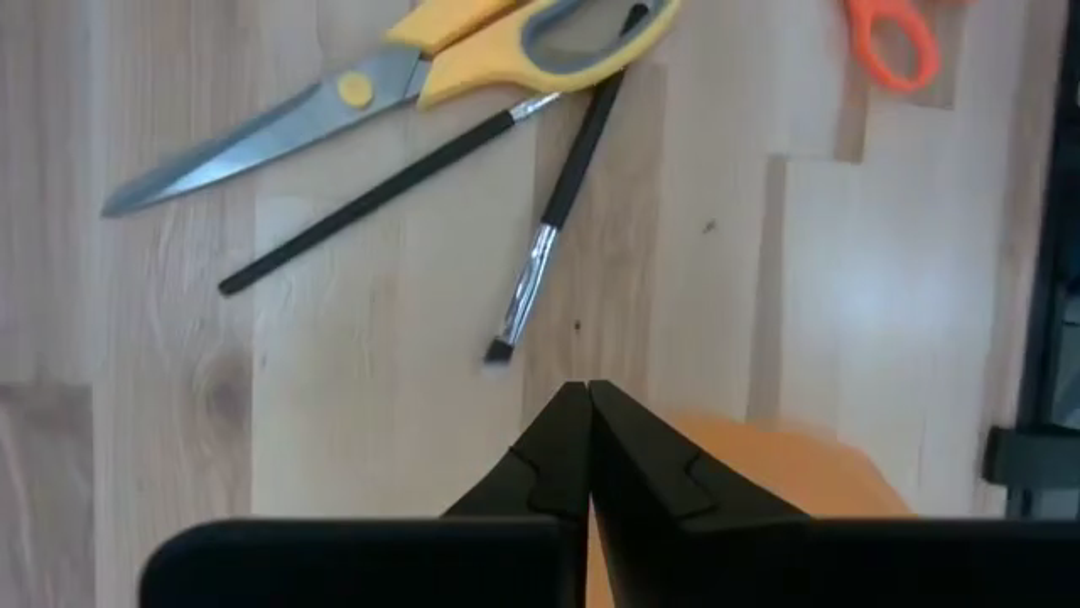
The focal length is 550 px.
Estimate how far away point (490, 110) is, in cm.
18.1
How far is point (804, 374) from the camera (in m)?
0.219
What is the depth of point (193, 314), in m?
0.166
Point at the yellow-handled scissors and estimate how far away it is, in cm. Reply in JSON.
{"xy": [459, 48], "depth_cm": 16.8}
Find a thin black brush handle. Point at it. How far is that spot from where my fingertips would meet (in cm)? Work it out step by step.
Where the fingertips would meet: at (594, 404), depth ≈ 11.0 cm
Thin black brush handle: at (500, 124), depth ≈ 18.0 cm
Ahead = object depth - fingertip depth = 18.0 - 11.0 = 7.0 cm
Right of the fingertips ≈ -2.4 cm
Down from the fingertips ≈ -8.0 cm
Straight-line distance = sqrt(ahead^2 + right^2 + down^2) = sqrt(7.0^2 + (-2.4)^2 + (-8.0)^2) = 10.9 cm
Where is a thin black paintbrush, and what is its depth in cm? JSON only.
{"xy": [604, 93], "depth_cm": 18.6}
